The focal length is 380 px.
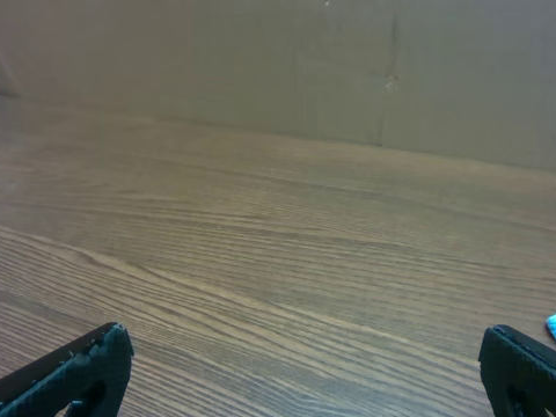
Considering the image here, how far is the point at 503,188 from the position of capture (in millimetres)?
489

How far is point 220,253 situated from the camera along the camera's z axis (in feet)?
1.30

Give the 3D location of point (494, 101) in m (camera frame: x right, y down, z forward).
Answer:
(0.305, -0.151, 0.507)

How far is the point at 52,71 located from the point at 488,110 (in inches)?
33.01

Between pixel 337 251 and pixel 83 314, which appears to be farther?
pixel 337 251

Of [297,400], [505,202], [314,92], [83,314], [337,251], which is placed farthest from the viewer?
[314,92]

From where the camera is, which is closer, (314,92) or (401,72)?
(401,72)

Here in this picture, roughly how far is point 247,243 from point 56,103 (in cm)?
69.1

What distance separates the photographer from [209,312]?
0.33m

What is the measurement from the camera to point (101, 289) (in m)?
0.36

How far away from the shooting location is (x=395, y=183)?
50.9 cm

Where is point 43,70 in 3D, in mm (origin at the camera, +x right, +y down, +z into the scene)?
(-494, -293, 824)

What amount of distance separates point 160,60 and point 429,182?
20.24 inches

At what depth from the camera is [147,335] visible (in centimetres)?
31.4

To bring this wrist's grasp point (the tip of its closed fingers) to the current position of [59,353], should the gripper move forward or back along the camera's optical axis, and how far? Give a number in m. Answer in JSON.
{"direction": "back", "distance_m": 0.018}

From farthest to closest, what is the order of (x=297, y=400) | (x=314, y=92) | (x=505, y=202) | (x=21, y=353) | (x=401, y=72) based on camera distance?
(x=314, y=92) → (x=401, y=72) → (x=505, y=202) → (x=21, y=353) → (x=297, y=400)

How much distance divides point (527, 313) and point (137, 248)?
0.38m

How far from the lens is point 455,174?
525 millimetres

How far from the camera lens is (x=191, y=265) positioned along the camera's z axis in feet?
1.26

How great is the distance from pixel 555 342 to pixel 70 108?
0.92 m

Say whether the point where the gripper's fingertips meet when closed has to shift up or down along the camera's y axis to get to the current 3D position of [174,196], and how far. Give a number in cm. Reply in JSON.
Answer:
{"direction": "up", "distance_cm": 5.0}

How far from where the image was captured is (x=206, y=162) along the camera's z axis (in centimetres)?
58.0

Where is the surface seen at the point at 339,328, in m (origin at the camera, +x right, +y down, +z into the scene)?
(0.052, 0.099, 0.309)

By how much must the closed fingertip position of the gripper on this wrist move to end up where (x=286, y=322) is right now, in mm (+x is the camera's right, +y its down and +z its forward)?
(1, 62, 223)

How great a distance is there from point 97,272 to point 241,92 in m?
0.40

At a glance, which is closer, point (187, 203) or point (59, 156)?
point (187, 203)

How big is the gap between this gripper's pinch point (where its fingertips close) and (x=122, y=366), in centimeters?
4.5
